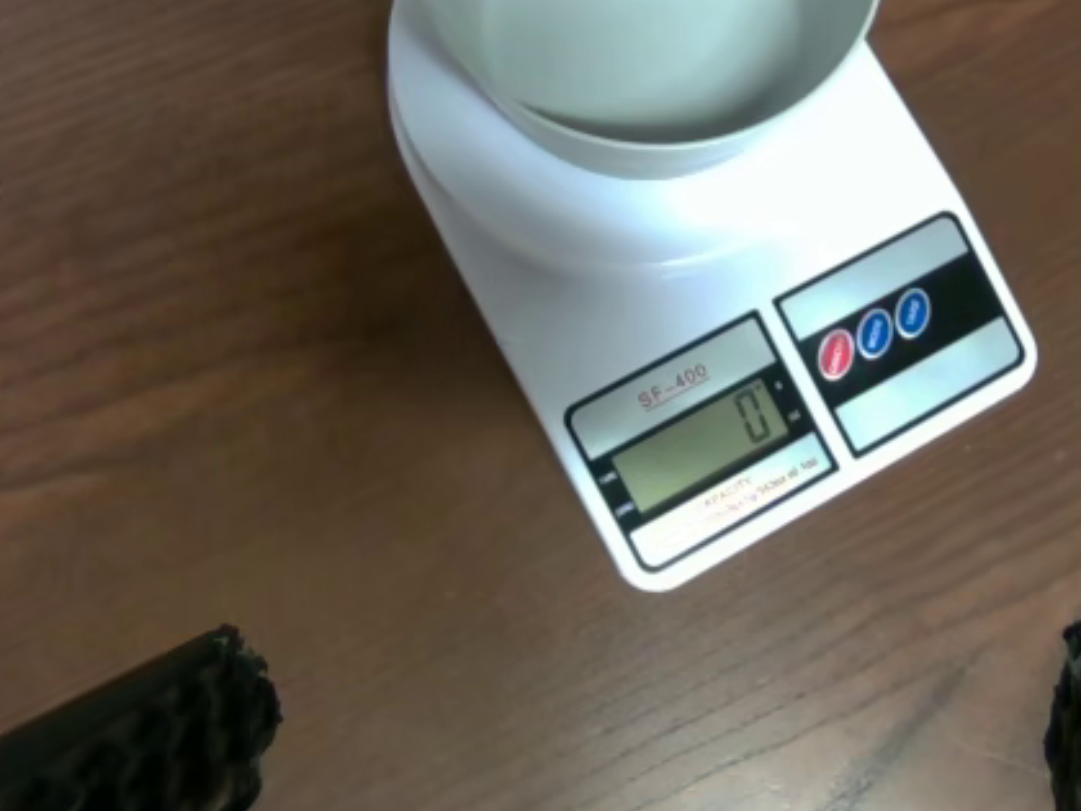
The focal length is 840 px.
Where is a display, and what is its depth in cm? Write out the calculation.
Position in the image: (739, 426)
Opposite edges: (626, 484), (773, 409)
Size in pixels = sqrt((773 - 626)**2 + (484 - 409)**2) = 165 px
Physical size ~ 5.0 cm
Distance = focal length * physical size / size in pixels = 840 * 5.0 / 165 = 25.5 cm
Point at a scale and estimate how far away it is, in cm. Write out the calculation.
Position in the image: (755, 317)
Opposite edges: (481, 313), (898, 93)
Size in pixels = sqrt((898 - 481)**2 + (313 - 93)**2) = 471 px
Physical size ~ 15.2 cm
Distance = focal length * physical size / size in pixels = 840 * 15.2 / 471 = 27.1 cm
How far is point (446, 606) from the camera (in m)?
0.255
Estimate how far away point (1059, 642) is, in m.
0.269
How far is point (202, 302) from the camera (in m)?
0.265
